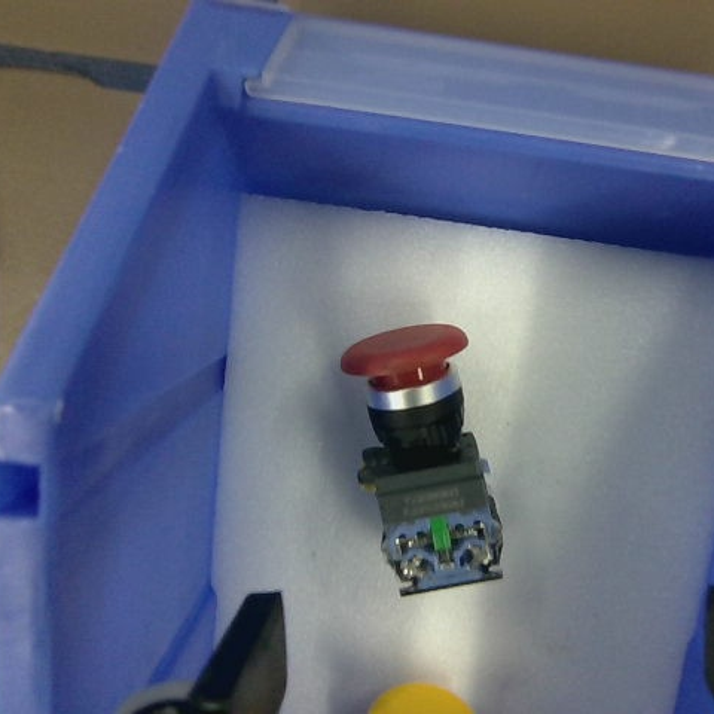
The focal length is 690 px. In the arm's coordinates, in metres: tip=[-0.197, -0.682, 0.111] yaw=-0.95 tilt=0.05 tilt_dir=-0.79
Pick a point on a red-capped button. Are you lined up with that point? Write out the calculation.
Red-capped button: at (402, 357)
Going straight down, the gripper lands at: (472, 535)
Offset right in the image ≈ -0.019 m
Offset up in the image ≈ 0.054 m
Image right, in the arm's axes = (cos(yaw), sin(yaw)) = (cos(-0.95), sin(-0.95)) = (0.582, -0.813)
Image up, in the arm's axes = (-sin(yaw), cos(yaw)) = (0.813, 0.582)
Move = offset right × image right + offset up × image up = -0.019 × (0.582, -0.813) + 0.054 × (0.813, 0.582) = (0.033, 0.047) m
Target = tip + move = (-0.197, -0.682) + (0.033, 0.047) = (-0.164, -0.635) m
Length of the move = √(0.033² + 0.047²) = 0.057 m
Lined up (within 0.02 m)? 0.057 ≥ 0.02, so no
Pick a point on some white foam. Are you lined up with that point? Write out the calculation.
White foam: at (604, 363)
Going straight down, the gripper lands at: (472, 535)
Offset right in the image ≈ 0.048 m
Offset up in the image ≈ 0.047 m
Image right, in the arm's axes = (cos(yaw), sin(yaw)) = (cos(-0.95), sin(-0.95)) = (0.582, -0.813)
Image up, in the arm's axes = (-sin(yaw), cos(yaw)) = (0.813, 0.582)
Move = offset right × image right + offset up × image up = 0.048 × (0.582, -0.813) + 0.047 × (0.813, 0.582) = (0.066, -0.012) m
Target = tip + move = (-0.197, -0.682) + (0.066, -0.012) = (-0.131, -0.694) m
Length of the move = √(0.066² + (-0.012)²) = 0.067 m
Lined up (within 0.02 m)? 0.067 ≥ 0.02, so no
